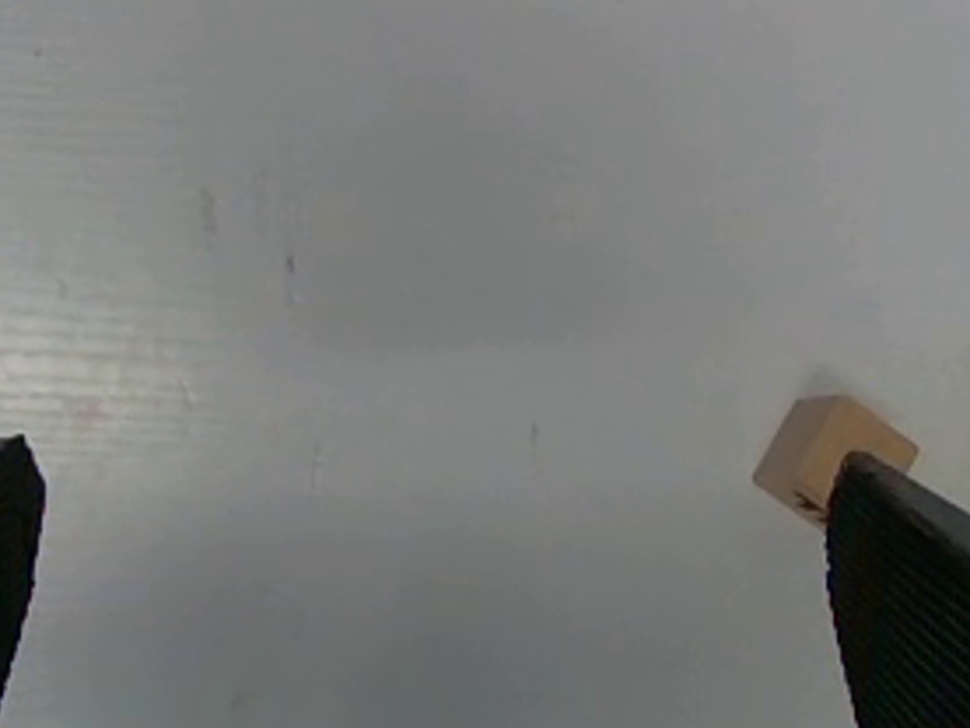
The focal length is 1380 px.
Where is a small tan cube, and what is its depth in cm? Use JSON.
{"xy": [789, 481], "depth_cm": 39.9}
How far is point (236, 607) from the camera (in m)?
0.377
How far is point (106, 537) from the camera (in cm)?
37.1
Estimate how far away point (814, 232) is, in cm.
43.4
